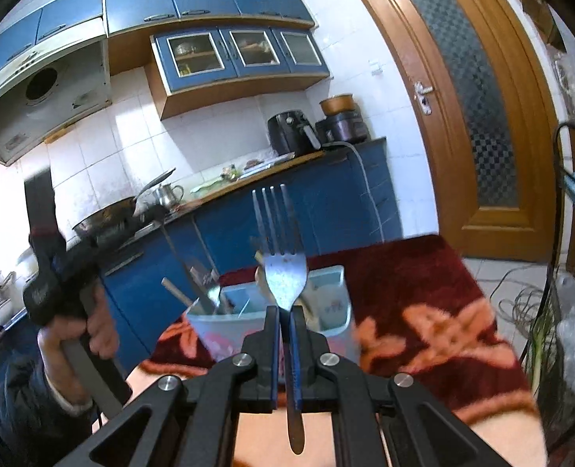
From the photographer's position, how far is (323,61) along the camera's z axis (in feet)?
4.445

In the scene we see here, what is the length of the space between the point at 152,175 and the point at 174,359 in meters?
1.066

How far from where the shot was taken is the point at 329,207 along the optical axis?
114.2cm

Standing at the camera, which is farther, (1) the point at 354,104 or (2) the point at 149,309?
(1) the point at 354,104

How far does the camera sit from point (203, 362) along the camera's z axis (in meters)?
0.334

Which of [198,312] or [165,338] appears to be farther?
[165,338]

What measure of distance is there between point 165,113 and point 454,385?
1.435 metres

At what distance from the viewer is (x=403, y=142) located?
1294 mm

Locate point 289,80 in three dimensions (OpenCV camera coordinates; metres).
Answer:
(0.018, -0.964, 1.294)

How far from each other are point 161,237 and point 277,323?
739 mm

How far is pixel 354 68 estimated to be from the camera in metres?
1.258

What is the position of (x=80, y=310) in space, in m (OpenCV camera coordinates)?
(-0.168, 0.058, 0.134)

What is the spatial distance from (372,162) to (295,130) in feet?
1.614

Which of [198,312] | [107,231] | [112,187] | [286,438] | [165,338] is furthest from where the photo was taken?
[112,187]

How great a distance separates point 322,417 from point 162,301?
0.711 m

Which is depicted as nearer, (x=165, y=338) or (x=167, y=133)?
(x=165, y=338)

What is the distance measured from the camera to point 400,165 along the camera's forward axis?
1.383 m

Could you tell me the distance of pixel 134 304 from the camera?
66.7 cm

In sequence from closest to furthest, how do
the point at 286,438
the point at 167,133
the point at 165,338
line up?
the point at 286,438 → the point at 165,338 → the point at 167,133

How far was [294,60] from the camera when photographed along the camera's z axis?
1.215 meters

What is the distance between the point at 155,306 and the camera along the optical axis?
0.711 metres

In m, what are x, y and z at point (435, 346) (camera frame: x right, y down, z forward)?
(0.181, 0.132, 0.228)
